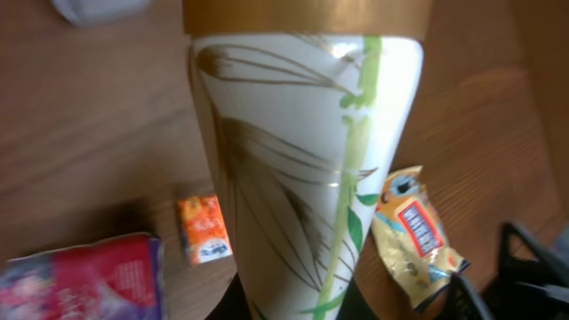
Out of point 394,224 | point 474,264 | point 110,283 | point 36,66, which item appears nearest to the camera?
point 110,283

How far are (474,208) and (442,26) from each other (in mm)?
364

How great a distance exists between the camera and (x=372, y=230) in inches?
17.51

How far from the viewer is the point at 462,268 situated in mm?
484

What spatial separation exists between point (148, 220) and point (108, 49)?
197 mm

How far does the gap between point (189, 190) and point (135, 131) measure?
9.2 cm

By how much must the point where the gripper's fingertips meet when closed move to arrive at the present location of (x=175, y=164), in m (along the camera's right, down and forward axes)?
(-0.130, -0.030, 0.248)

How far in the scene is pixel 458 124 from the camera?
0.56m

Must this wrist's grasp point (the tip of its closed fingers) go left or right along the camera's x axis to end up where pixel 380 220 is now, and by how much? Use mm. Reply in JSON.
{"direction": "right", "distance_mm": 144}

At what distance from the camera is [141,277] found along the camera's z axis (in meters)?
0.27

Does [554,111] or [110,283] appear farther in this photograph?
[554,111]

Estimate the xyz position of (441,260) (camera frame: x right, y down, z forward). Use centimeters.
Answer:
(24.4, 15.5, 44.9)

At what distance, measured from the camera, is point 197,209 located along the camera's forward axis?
322mm

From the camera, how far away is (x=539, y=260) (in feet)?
0.96

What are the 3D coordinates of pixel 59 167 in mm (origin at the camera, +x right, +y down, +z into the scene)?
(-235, 7, 296)

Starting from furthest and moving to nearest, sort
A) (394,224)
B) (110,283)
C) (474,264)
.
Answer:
(474,264)
(394,224)
(110,283)

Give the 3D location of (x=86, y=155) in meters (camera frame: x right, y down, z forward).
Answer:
(-0.213, -0.006, 0.306)

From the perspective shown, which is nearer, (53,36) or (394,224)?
(53,36)

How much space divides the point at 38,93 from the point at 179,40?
0.517 ft

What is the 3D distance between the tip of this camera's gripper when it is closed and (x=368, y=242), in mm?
394

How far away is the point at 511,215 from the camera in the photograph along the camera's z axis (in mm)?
618

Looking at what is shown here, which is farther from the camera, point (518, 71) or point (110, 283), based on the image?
point (518, 71)

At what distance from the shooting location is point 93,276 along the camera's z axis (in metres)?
0.26

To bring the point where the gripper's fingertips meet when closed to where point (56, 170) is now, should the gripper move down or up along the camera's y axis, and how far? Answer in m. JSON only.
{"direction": "up", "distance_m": 0.024}

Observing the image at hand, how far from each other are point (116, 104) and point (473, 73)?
25.48 inches

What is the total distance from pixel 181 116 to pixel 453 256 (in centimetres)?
46.4

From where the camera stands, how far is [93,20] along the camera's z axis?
0.31 meters
